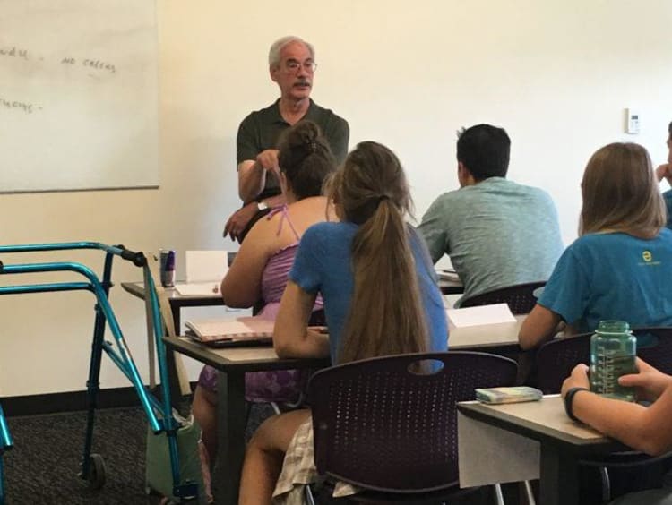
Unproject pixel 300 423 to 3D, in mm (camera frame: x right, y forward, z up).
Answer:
(-88, 2506, -428)

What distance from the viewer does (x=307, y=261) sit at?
2.34 meters

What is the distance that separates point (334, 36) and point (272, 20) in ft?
1.07

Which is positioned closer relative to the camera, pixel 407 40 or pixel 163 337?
pixel 163 337

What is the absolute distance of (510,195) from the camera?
11.2 feet

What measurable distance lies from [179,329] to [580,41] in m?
2.84

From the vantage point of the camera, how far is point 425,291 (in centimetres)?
236

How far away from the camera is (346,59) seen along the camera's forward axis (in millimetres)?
4965

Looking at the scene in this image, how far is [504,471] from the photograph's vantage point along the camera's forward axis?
176 centimetres

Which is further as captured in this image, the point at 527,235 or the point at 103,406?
the point at 103,406

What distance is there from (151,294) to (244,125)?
64.1 inches

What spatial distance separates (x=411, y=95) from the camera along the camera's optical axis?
5.11 m

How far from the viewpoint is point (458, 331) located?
9.04ft

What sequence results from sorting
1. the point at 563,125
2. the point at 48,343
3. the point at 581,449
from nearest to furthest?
the point at 581,449, the point at 48,343, the point at 563,125

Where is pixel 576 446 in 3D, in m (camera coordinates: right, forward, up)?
(0.37, 1.53, -0.29)

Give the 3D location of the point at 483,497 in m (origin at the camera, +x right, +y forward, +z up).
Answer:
(0.43, 2.90, -0.71)

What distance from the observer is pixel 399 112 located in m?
5.09

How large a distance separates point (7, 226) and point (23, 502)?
4.88 feet

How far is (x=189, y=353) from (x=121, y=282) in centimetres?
226

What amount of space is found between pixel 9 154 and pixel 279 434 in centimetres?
240

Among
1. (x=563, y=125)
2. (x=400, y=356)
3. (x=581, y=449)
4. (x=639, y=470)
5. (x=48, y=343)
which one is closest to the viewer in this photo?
(x=581, y=449)

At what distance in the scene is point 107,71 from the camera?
447 cm

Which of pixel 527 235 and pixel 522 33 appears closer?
pixel 527 235
